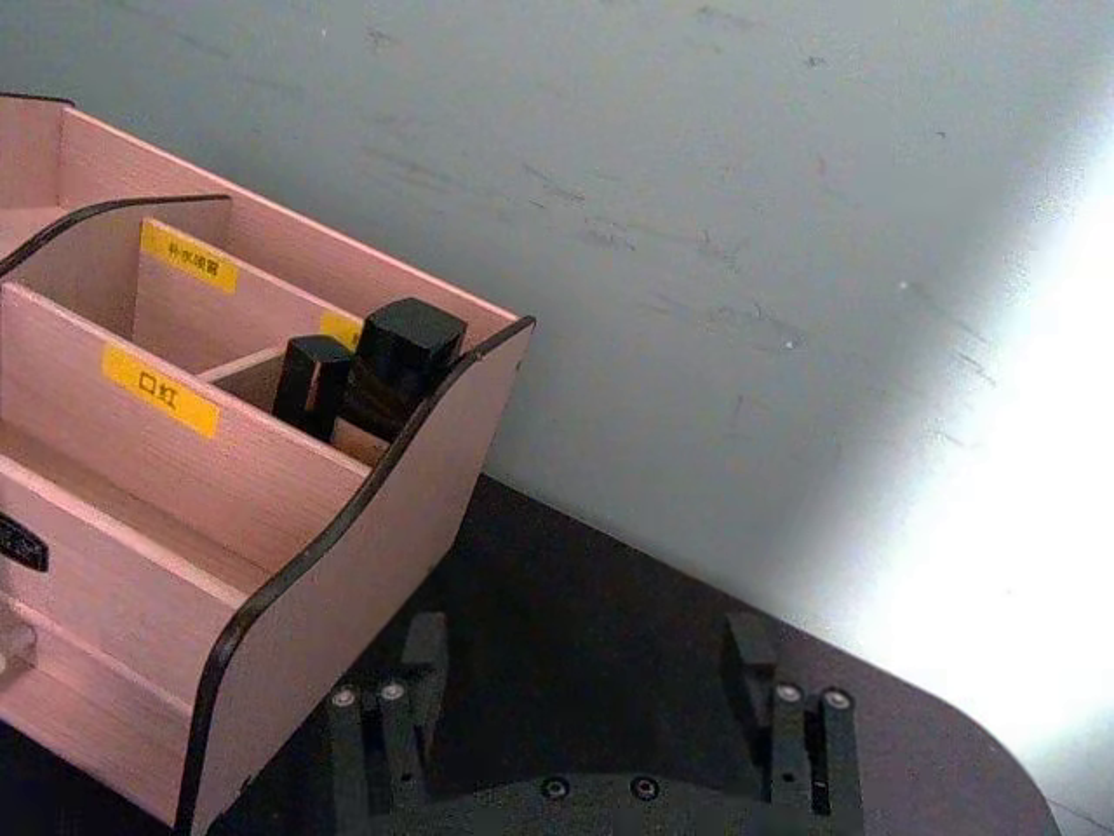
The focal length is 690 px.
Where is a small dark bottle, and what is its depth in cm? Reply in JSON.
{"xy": [408, 349], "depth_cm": 22.6}
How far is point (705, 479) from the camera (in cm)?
43.0
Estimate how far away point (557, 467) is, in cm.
45.6
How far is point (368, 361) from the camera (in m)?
0.231
